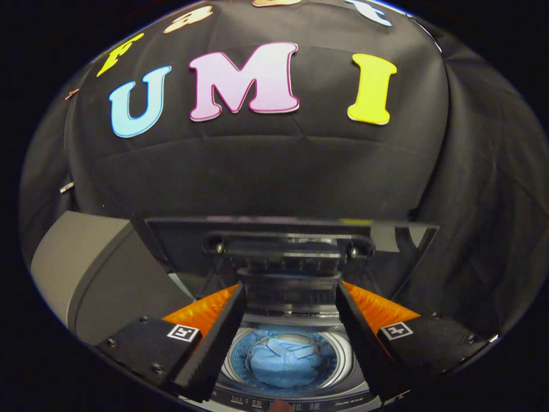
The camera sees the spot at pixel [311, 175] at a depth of 61.0 cm.
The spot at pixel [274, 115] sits 49.6 cm from the camera.
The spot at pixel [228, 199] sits 68.3 cm from the camera.
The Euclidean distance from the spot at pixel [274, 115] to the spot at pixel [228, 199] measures 38.1 cm.
